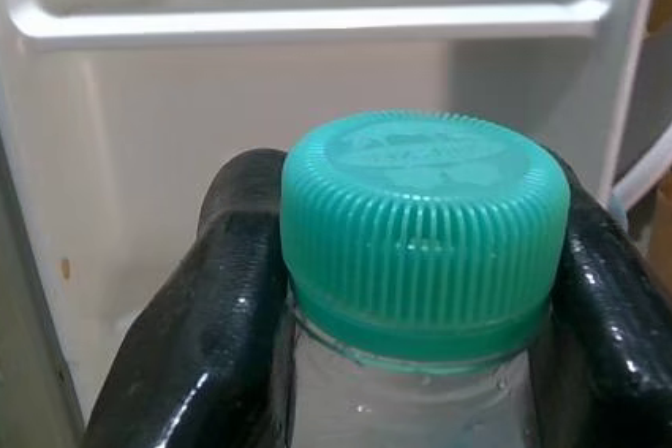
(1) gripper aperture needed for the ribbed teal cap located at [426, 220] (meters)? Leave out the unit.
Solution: 0.03
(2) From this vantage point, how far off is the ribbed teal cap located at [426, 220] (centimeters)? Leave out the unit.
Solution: 6
